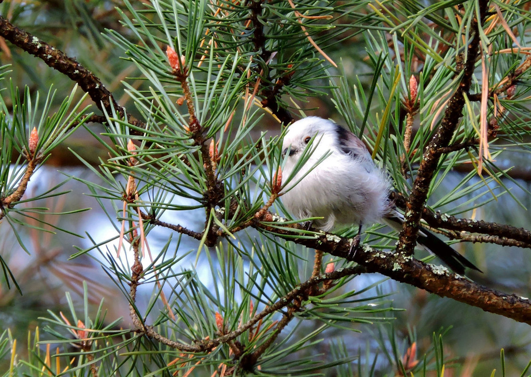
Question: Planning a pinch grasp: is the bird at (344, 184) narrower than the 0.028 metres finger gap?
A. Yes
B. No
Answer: B.

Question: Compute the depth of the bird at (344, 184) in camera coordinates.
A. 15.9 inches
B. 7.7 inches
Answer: A.

